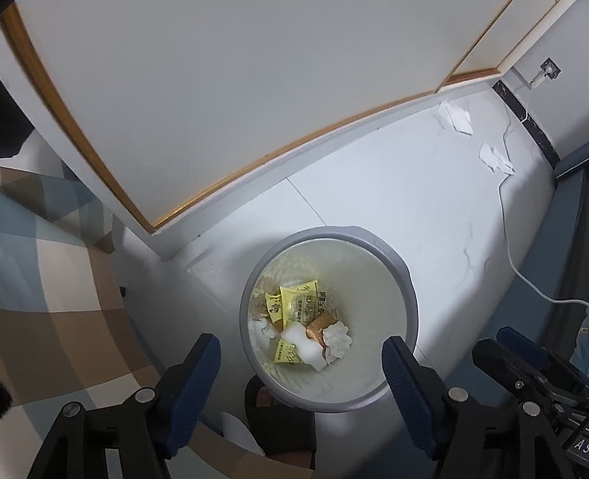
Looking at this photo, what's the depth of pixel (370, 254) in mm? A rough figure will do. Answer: 331 mm
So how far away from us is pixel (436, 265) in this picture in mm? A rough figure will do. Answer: 568 mm
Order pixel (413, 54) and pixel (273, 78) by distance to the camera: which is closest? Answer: pixel (273, 78)
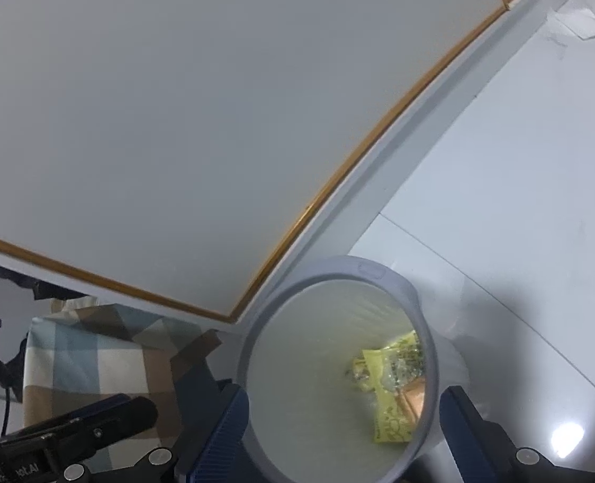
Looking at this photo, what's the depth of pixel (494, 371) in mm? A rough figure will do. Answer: 327 mm
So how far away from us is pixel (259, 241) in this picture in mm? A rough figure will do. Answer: 461 mm
